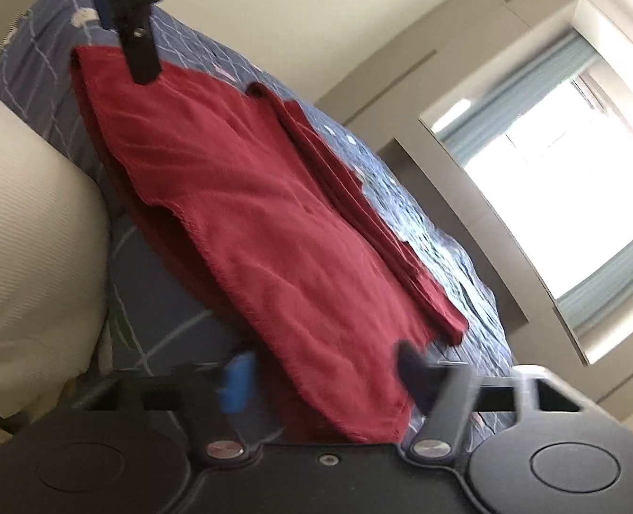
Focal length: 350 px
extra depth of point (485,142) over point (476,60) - 0.40m
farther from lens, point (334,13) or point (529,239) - Point (529,239)
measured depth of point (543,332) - 1.71m
